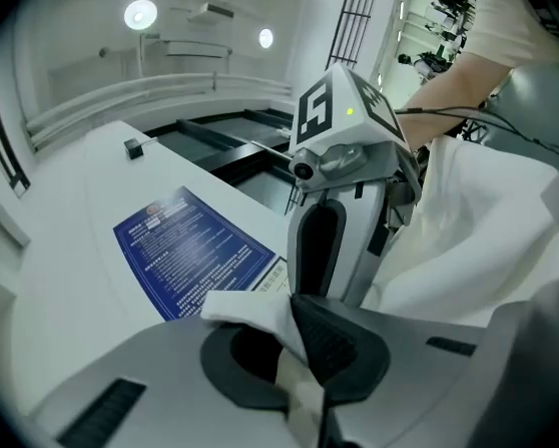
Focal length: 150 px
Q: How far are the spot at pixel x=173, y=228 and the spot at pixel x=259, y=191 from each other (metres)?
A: approx. 0.957 metres
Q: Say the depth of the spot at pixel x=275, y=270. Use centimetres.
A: approx. 38.8 centimetres
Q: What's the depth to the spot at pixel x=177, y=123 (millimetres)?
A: approx. 2082 millimetres
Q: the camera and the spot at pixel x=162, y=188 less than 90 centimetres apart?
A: yes
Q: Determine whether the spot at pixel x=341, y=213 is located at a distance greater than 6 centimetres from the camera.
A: yes
